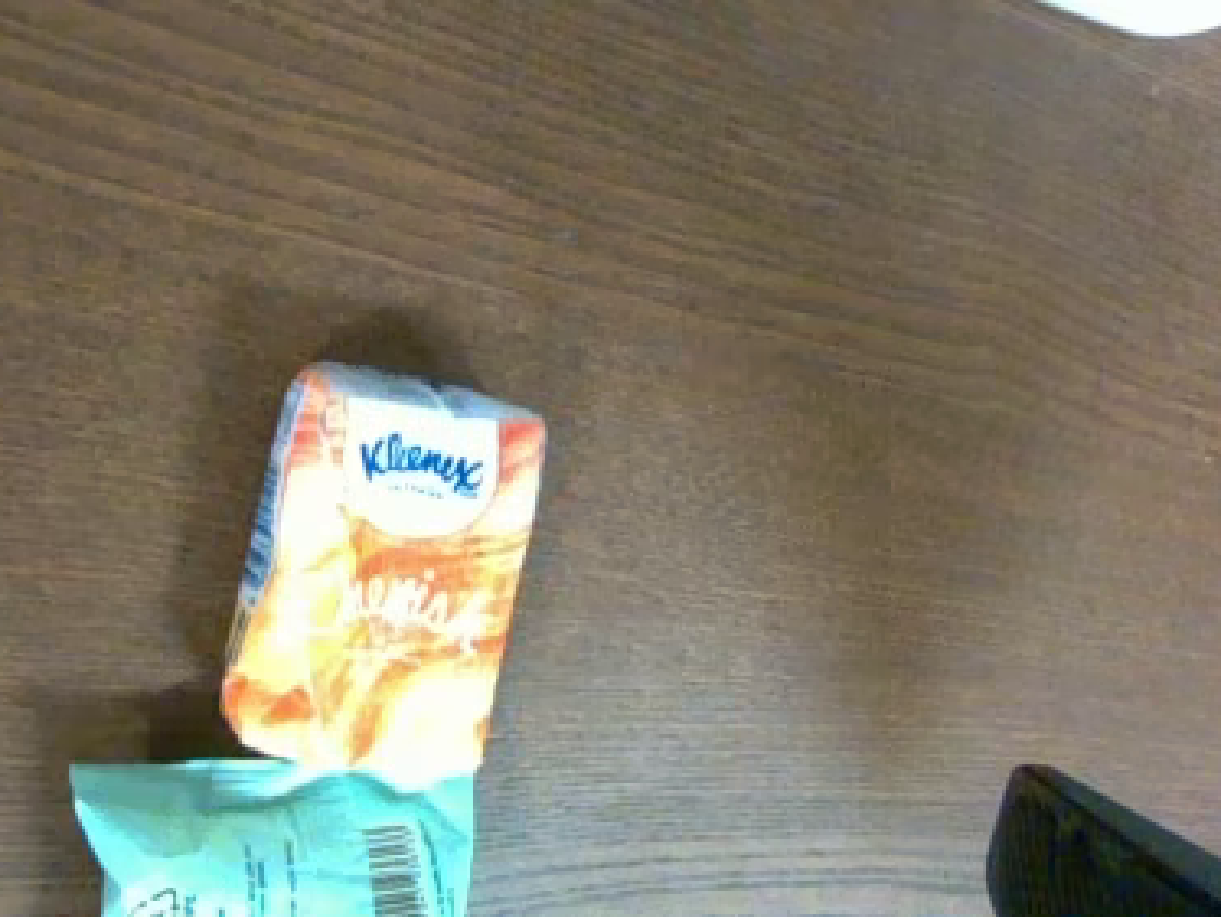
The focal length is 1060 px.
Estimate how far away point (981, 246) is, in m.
0.295
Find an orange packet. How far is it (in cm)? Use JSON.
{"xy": [396, 507], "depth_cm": 20.8}
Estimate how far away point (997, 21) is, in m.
0.289
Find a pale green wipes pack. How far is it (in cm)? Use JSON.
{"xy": [288, 869], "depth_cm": 20.4}
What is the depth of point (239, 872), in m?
0.200
